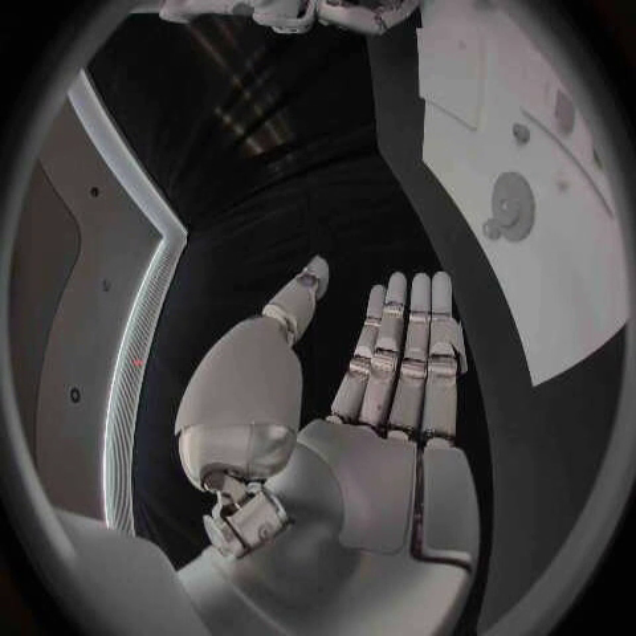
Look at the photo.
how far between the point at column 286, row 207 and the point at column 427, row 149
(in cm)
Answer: 113 centimeters
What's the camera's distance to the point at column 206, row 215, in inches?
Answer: 62 inches
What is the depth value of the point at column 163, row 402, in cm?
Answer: 91 centimeters
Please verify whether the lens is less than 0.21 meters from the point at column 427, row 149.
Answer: no
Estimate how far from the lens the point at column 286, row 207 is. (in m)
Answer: 1.22 meters
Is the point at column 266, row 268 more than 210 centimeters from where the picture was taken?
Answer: no
